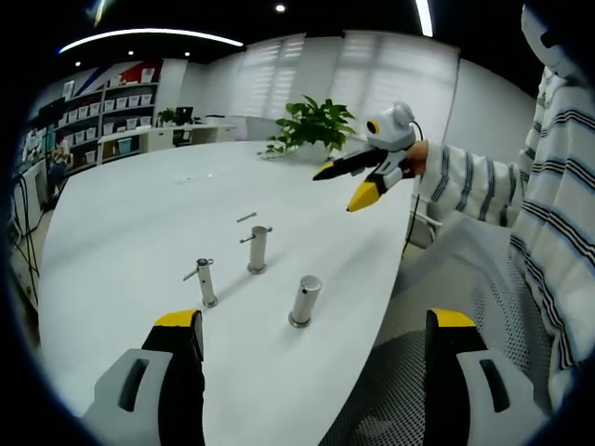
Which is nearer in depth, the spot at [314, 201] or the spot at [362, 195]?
spot at [362, 195]
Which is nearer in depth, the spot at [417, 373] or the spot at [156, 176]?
spot at [417, 373]
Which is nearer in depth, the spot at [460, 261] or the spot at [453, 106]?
spot at [460, 261]
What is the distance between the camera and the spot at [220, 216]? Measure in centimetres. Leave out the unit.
36.2
